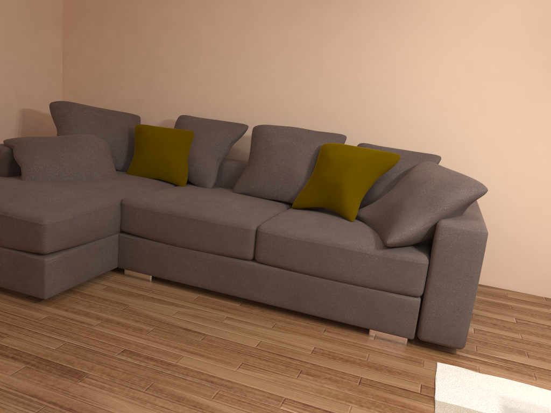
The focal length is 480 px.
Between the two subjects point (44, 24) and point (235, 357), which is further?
point (44, 24)

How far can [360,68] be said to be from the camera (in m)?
3.96

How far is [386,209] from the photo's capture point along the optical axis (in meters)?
2.92

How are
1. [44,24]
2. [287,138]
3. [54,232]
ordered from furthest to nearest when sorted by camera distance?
[44,24] > [287,138] > [54,232]

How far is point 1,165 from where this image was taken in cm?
354

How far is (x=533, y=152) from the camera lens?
3.64 metres

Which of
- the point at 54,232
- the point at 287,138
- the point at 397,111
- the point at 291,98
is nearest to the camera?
the point at 54,232

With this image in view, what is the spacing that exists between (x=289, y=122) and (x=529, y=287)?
2403 millimetres

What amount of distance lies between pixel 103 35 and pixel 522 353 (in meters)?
4.50

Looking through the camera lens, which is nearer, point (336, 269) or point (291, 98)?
point (336, 269)

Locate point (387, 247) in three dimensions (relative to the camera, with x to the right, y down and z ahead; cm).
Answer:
(64, 23, 272)

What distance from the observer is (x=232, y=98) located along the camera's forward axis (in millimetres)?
4379

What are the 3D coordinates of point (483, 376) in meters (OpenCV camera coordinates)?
(1.09, 0.89, 2.49)

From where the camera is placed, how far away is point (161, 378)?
2197 millimetres

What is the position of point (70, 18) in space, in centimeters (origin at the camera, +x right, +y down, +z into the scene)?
(-207, -190, 482)

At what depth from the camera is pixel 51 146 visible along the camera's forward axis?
3.48 meters

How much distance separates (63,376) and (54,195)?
50.4 inches

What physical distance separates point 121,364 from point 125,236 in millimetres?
1166

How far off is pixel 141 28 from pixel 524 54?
3.35 metres

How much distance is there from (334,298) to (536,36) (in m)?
2.47

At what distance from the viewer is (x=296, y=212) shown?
10.8 feet

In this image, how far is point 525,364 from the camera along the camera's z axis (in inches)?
105

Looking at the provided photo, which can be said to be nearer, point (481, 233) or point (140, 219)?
point (481, 233)
